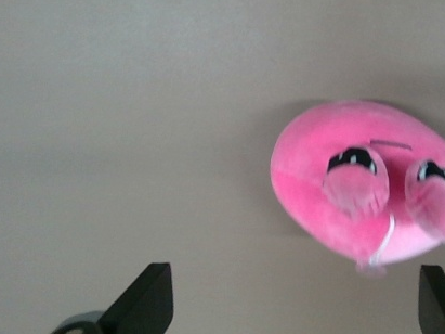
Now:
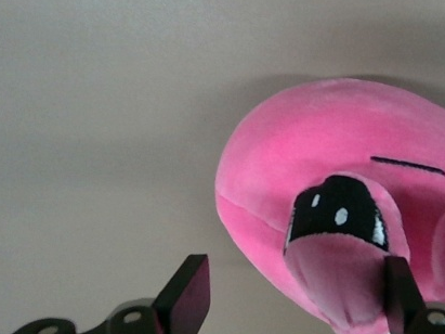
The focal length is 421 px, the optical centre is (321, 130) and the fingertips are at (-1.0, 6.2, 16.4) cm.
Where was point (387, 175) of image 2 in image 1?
[379, 149]
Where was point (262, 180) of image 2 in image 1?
[307, 157]
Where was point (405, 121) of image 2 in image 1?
[389, 122]
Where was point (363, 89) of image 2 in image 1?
[363, 105]
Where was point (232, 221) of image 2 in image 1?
[284, 188]
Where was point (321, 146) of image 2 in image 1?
[341, 135]
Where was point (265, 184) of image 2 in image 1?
[309, 159]
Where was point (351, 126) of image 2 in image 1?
[358, 124]
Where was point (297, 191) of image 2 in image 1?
[328, 159]
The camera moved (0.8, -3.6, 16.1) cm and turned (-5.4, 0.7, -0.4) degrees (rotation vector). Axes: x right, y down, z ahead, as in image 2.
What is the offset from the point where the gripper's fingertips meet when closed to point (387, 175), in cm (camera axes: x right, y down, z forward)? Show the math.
Same point in image 1: (379, 149)
Lens distortion: small
Corrected for the turn = (379, 149) rotated by (5.4, -0.7, 0.4) degrees = (374, 110)
Shift in y = 110 − 175 = -65 px
Pixels from centre = 110 − 130 = -20 px
Depth = (focal length × move down − pixels from centre × move ahead) ÷ shift = (421 × (-3.6) − (-20) × 16.1) ÷ (-65) = (-1515.6 − (-322)) ÷ (-65) = -1193.6 ÷ (-65) = 18.4 cm
Right of the camera = (x − centre x) × depth ÷ focal length = (387 − 321) × 18.4 ÷ 421 = 2.9 cm
Down from the camera = (y − centre y) × depth ÷ focal length = (175 − 130) × 18.4 ÷ 421 = 2.0 cm
Offset = (right, down, depth) − fingertips = (2.9, 2.0, 18.4) − (-1.0, 6.2, 16.4) = (3.9, -4.2, 2.0) cm
Between the fingers? no
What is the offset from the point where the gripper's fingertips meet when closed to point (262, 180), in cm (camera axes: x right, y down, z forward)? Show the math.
Same point in image 1: (307, 157)
Lens distortion: small
Corrected for the turn = (307, 157) rotated by (5.4, -0.7, 0.4) degrees = (302, 117)
Shift in y = 117 − 180 = -63 px
Pixels from centre = 117 − 130 = -13 px
Depth = (focal length × move down − pixels from centre × move ahead) ÷ shift = (421 × (-3.6) − (-13) × 16.1) ÷ (-63) = (-1515.6 − (-209.3)) ÷ (-63) = -1306.3 ÷ (-63) = 20.7 cm
Right of the camera = (x − centre x) × depth ÷ focal length = (262 − 321) × 20.7 ÷ 421 = -2.9 cm
Down from the camera = (y − centre y) × depth ÷ focal length = (180 − 130) × 20.7 ÷ 421 = 2.5 cm
Offset = (right, down, depth) − fingertips = (-2.9, 2.5, 20.7) − (-1.0, 6.2, 16.4) = (-1.9, -3.7, 4.3) cm
Between the fingers? no
